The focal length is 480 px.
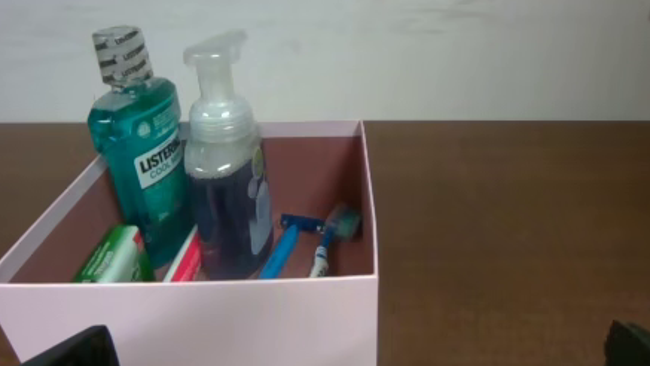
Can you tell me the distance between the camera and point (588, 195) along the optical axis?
45.1 centimetres

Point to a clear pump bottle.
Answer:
(222,177)

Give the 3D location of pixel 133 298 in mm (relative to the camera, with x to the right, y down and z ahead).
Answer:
(-89, 54, 230)

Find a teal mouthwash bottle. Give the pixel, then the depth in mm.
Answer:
(137, 148), 329 mm

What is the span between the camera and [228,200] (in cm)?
32.7

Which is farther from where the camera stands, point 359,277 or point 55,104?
point 55,104

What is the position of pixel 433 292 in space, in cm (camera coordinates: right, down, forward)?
(7.9, 7.9, 34.7)

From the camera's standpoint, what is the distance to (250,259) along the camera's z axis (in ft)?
1.174

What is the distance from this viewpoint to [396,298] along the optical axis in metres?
0.343

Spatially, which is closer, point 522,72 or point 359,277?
point 359,277

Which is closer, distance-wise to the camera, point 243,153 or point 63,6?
point 243,153

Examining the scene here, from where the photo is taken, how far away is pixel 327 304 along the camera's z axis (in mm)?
232

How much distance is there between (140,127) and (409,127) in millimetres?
359

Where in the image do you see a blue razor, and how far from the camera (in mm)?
(287, 244), 378 mm

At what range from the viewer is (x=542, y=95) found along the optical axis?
593 millimetres

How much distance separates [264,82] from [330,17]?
0.118 m

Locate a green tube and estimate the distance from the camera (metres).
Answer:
(110, 256), 0.305 metres

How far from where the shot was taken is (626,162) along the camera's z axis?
50.5cm

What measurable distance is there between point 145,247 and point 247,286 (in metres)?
0.173

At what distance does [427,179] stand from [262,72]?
0.836ft

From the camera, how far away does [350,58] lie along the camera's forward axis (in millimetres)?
588
